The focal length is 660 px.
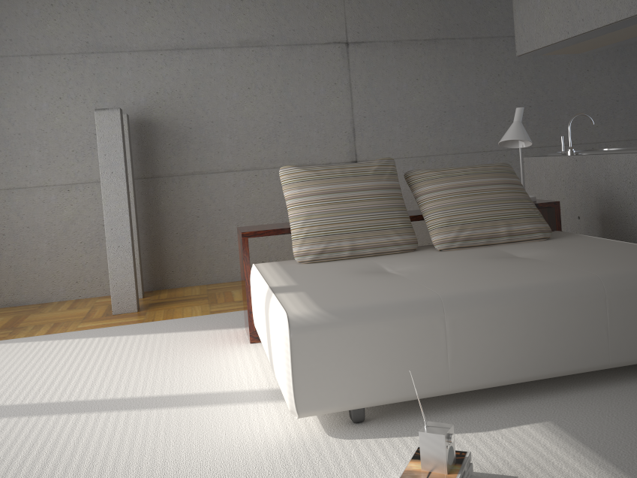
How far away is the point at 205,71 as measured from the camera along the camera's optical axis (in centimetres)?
642

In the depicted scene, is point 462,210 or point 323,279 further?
point 462,210

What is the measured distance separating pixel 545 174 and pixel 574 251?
2.30 m

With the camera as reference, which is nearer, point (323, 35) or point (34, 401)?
point (34, 401)

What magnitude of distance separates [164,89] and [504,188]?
11.8ft

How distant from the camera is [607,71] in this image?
7.23 metres

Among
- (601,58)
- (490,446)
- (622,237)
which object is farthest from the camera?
(601,58)

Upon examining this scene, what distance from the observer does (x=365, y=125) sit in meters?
6.77

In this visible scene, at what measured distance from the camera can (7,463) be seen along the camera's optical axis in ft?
9.32

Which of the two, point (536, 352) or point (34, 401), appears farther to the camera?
point (34, 401)

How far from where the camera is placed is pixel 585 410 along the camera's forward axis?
9.32 feet

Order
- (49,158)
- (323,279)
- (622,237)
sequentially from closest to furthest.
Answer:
(323,279)
(622,237)
(49,158)

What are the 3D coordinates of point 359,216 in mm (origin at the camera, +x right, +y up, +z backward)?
(251, 142, -4095)

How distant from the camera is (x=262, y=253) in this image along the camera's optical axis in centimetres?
671

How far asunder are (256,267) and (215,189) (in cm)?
266

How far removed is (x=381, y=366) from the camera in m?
2.82

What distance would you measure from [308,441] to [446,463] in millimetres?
748

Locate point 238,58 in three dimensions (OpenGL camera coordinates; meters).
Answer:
(-0.80, 1.78, -6.46)

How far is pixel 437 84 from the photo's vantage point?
271 inches

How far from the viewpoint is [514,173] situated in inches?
177

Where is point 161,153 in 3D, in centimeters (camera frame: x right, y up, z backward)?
(-152, 83, -642)

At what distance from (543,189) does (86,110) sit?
4.30m

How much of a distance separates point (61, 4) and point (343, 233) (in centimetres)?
393
